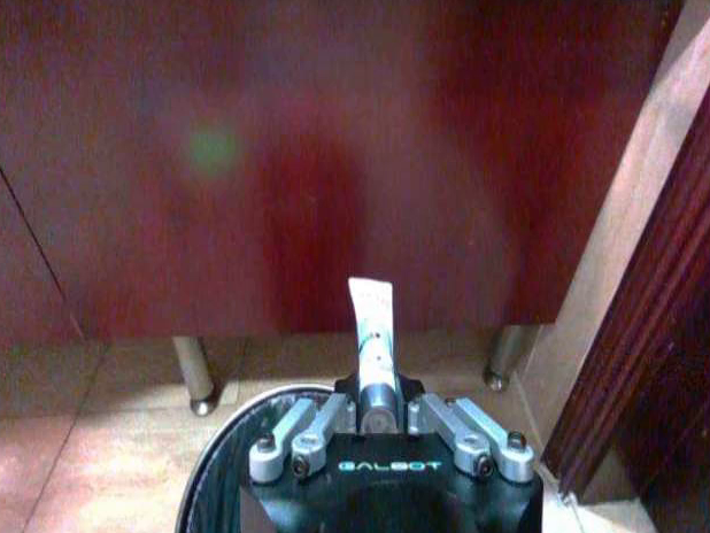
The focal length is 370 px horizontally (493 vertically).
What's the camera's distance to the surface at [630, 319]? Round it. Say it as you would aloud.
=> Forty-eight centimetres.
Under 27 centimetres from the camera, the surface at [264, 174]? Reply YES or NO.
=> NO.
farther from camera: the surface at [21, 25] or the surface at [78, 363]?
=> The surface at [78, 363].
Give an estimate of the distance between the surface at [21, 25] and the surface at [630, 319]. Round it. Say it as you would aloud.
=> Seventy-three centimetres.
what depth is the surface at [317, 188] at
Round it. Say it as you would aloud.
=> Forty-eight centimetres.
